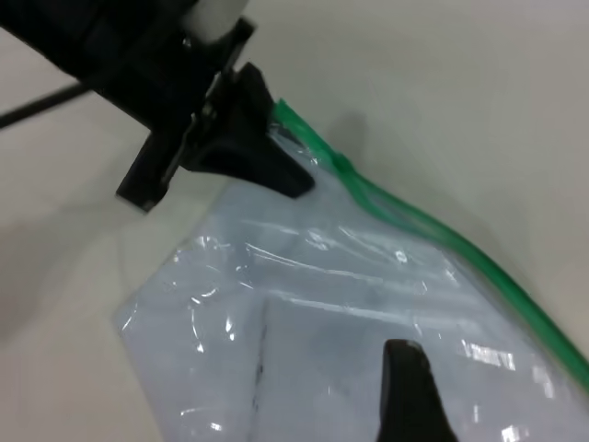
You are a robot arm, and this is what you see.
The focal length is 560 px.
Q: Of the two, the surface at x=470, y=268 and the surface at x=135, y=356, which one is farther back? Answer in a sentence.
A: Of the surface at x=470, y=268 and the surface at x=135, y=356, the more remote from the camera is the surface at x=135, y=356.
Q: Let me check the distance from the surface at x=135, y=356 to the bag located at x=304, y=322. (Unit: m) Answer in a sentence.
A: Measured in 3D, the distance from the surface at x=135, y=356 to the bag located at x=304, y=322 is 0.124 m.
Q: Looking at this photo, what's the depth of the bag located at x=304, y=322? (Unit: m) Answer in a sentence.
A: From the lens, the bag located at x=304, y=322 is about 0.345 m away.
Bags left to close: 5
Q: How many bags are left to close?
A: 5 bags
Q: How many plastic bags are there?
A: There is one plastic bag.
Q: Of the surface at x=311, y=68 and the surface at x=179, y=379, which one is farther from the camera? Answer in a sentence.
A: Given the surface at x=179, y=379 and the surface at x=311, y=68, the farther one from the lens is the surface at x=311, y=68.
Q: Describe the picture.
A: A black gripper is at the green-edged top of a clear plastic bag lying on a pale surface.
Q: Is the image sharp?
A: No, the picture is rather soft and blurry.
